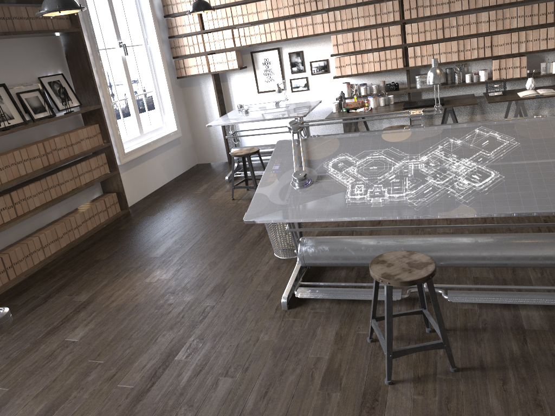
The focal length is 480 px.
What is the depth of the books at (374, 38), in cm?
585.9
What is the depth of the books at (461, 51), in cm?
561.3
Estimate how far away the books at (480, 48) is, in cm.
554.3
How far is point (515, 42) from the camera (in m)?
5.387
